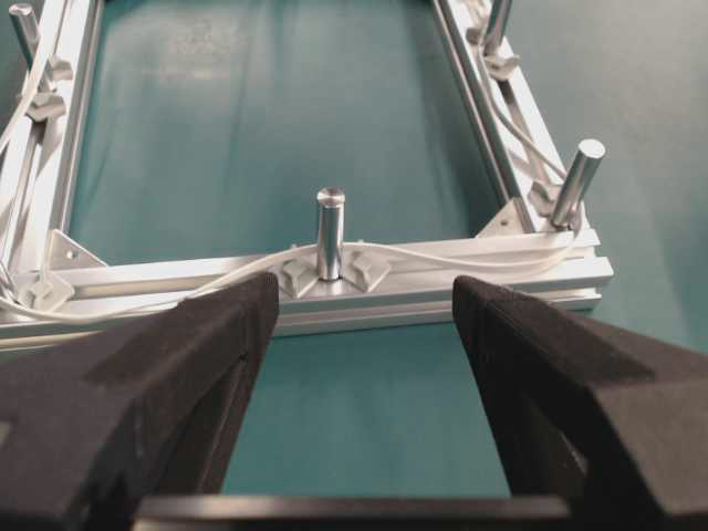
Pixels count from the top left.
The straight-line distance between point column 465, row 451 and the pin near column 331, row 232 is 114 mm.
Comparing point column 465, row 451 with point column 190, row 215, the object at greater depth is point column 190, row 215.
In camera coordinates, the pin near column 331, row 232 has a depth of 307 mm.
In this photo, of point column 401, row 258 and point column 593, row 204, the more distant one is point column 593, row 204.
